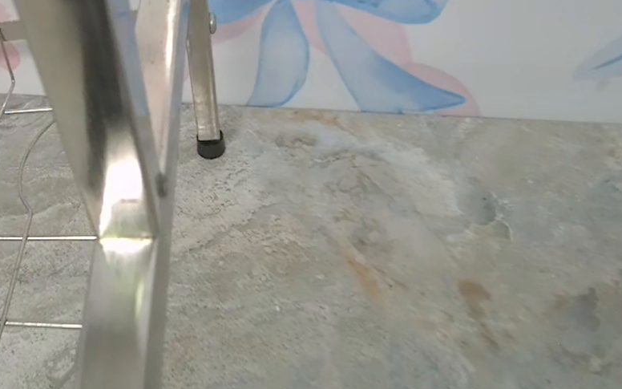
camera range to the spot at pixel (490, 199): 306mm
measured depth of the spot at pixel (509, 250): 289mm
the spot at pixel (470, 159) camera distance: 321mm
